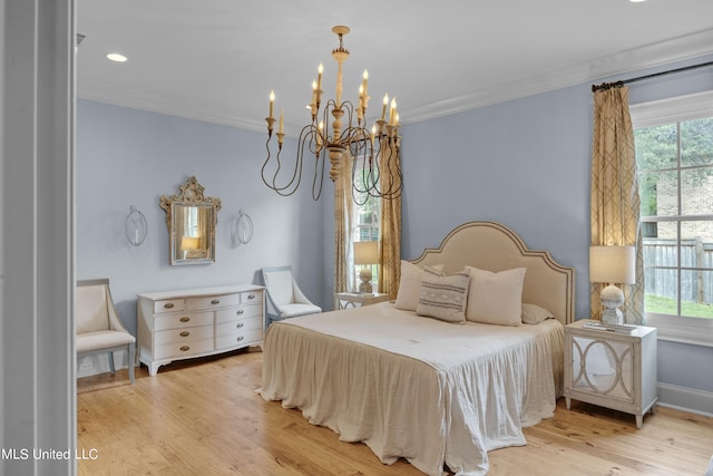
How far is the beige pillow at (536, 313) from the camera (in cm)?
368.6
